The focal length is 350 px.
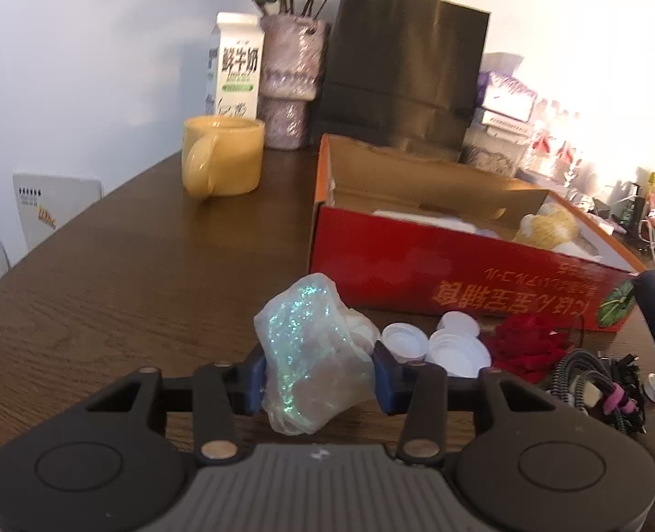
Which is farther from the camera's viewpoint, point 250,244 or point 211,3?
point 211,3

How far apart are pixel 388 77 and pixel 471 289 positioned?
0.431 m

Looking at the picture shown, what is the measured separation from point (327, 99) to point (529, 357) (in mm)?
504

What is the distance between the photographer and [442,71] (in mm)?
487

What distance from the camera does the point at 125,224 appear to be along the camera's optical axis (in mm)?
285

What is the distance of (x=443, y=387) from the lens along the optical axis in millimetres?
85

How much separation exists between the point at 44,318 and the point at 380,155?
0.376 metres

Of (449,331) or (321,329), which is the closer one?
(321,329)

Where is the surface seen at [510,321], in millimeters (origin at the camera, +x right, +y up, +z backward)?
(117, -36, -197)

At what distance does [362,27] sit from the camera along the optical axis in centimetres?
46.6

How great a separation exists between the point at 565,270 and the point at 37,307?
0.381 meters

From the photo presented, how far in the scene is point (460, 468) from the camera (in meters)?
0.052

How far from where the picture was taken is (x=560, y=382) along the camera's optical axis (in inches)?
6.05

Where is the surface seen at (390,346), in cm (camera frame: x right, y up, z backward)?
(3.7, -4.7, -19.6)

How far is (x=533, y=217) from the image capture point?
0.315 m

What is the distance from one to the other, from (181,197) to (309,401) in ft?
0.991

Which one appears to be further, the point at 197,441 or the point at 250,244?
the point at 250,244

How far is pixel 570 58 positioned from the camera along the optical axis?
1.672 feet

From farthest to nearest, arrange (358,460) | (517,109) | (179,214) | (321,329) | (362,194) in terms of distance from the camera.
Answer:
1. (517,109)
2. (362,194)
3. (179,214)
4. (321,329)
5. (358,460)

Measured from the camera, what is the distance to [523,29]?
50.1 centimetres

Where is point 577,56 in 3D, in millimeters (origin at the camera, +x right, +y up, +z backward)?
(555, 460, -504)

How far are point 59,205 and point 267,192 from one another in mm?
824

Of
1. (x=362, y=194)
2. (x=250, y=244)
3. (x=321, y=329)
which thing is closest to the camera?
(x=321, y=329)
